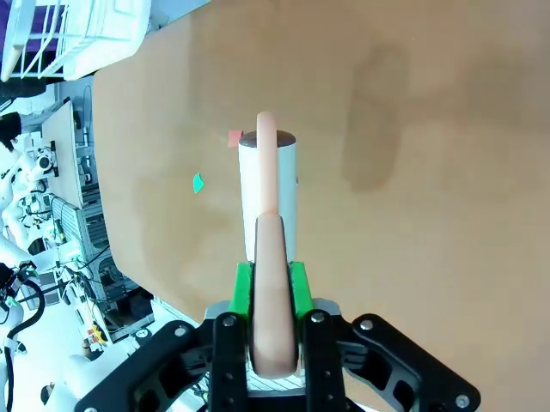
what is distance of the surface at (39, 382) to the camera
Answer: Roughly 187.5 centimetres from the viewpoint.
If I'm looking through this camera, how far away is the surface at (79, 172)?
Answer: It's about 149.5 centimetres away.
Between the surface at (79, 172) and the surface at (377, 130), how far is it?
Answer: 170.0 centimetres or so.
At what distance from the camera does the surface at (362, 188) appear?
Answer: Somewhere near 32.7 centimetres.
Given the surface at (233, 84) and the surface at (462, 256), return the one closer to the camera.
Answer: Going with the surface at (462, 256).
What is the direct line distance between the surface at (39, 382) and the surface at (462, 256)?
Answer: I get 316.4 centimetres.
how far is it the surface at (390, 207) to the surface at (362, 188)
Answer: roughly 3.8 centimetres
